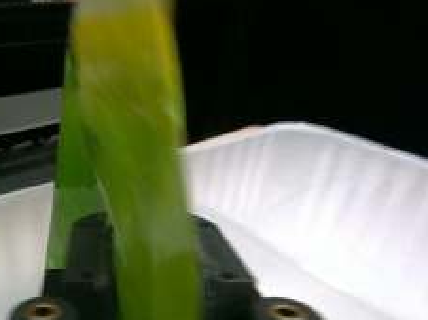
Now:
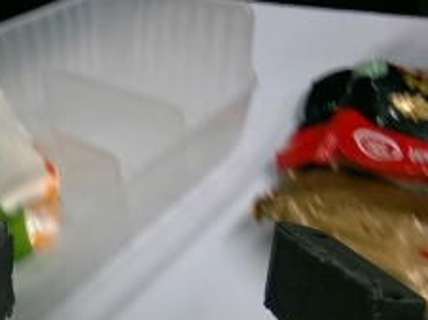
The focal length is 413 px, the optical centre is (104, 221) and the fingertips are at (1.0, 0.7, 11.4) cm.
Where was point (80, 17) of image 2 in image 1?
[251, 151]
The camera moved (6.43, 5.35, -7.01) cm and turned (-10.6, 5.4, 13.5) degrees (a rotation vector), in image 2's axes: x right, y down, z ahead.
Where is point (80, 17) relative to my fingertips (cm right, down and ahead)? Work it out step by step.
Same point in image 1: (251, 151)
Lens distortion: small
Corrected for the turn = (251, 151) rotated by (10.6, -5.4, -13.5) degrees = (186, 43)
Disparity in x = 186 - 80 = 106 px
Pixels from centre = 186 - 104 = 82 px
Depth = (focal length × move right - pixels from centre × move ahead) / disparity = (413 × 6.43 - 82 × (-7.01)) / 106 = (2655.59 - (-574.82)) / 106 = 3230.41 / 106 = 30.5 cm
Right of the camera = (x - centre x) × depth / focal length = (80 - 104) × 30.5 / 413 = -1.8 cm
Down from the camera = (y - centre y) × depth / focal length = (17 - 221) × 30.5 / 413 = -15.1 cm
Offset = (right, down, depth) - fingertips = (-1.8, -15.1, 30.5) - (1.0, 0.7, 11.4) = (-2.8, -15.8, 19.1) cm
Would closing now pinch that exact spot? no
